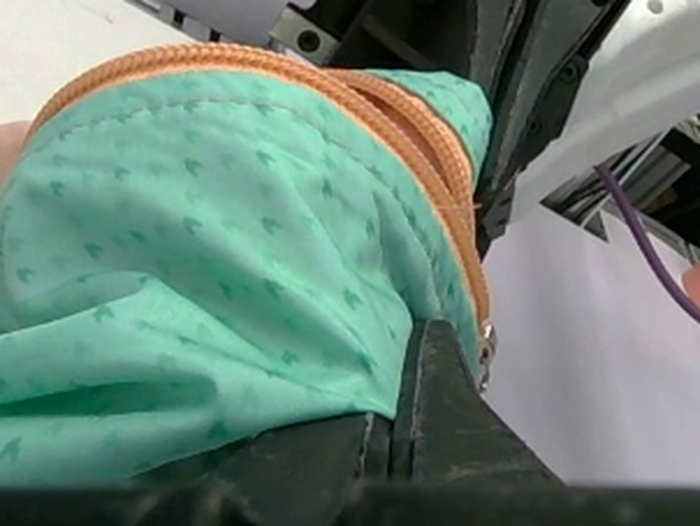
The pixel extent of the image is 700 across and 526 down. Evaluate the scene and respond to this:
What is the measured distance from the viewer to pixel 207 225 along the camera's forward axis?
115mm

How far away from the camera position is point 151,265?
0.385 feet

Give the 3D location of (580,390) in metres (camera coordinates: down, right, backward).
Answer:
(0.094, 0.171, -0.663)

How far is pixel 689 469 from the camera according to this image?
0.684 m

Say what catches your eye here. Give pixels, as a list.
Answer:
- orange zipper (453, 186)

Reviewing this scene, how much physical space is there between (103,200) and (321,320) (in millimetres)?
34

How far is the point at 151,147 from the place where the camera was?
0.127 m

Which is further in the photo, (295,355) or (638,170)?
(638,170)

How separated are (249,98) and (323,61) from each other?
110 mm

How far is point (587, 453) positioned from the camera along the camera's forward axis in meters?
0.618

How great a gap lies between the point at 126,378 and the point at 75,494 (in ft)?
0.220

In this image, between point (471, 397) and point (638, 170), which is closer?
point (471, 397)

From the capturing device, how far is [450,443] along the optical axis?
0.300ft

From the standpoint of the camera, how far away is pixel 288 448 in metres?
0.093

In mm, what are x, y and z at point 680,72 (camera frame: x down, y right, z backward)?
(-96, 167, -444)

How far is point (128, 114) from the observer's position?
133 millimetres

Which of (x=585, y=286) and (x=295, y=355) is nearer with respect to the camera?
(x=295, y=355)
